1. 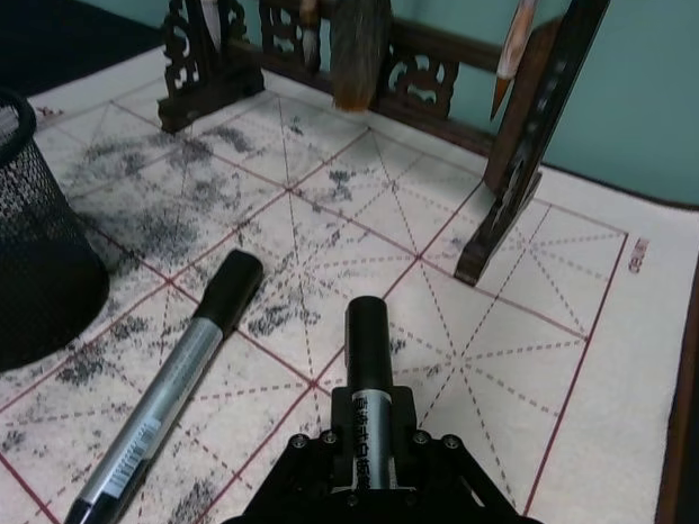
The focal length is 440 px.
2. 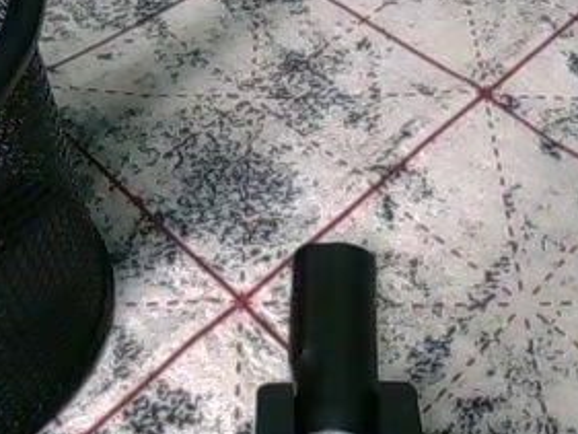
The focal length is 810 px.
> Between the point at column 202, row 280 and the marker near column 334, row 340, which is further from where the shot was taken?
the point at column 202, row 280
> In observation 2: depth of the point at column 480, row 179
about 218 mm
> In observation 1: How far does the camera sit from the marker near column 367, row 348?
about 168 mm
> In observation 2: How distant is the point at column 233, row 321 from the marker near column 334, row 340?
about 35 mm
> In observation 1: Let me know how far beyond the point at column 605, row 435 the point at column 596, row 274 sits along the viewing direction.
about 65 mm
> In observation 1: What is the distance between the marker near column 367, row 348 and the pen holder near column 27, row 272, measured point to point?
about 138 mm
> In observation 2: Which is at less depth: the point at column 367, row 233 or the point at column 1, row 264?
the point at column 1, row 264
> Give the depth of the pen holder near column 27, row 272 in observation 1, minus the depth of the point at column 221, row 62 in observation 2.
-69 mm
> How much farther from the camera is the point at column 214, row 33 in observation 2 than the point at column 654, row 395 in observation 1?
53 mm
